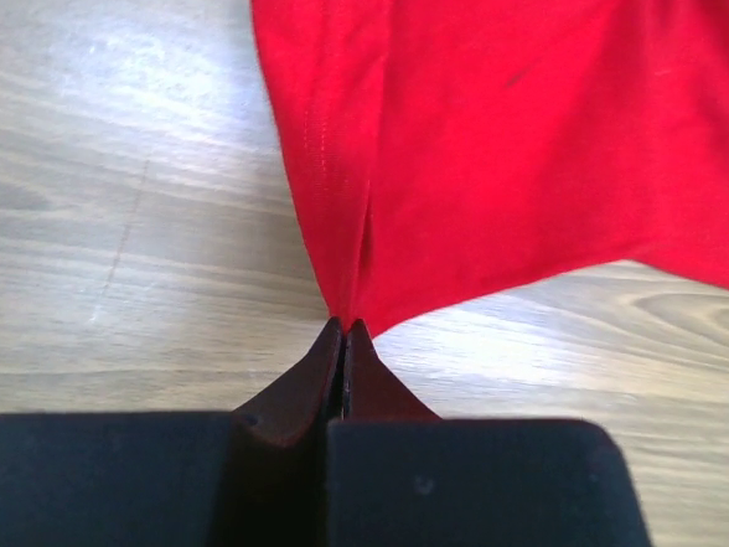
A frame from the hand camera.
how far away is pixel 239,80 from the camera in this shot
172 mm.
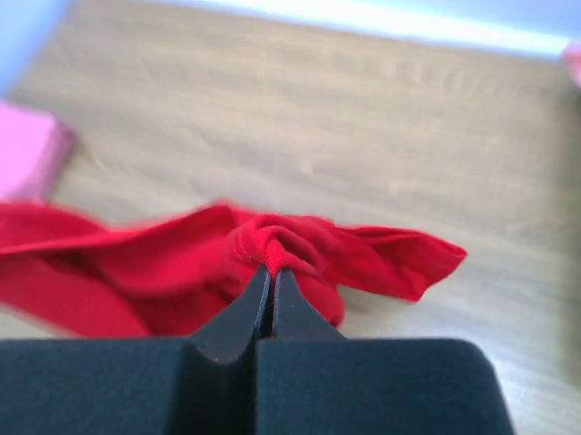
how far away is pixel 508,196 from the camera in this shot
423 mm.
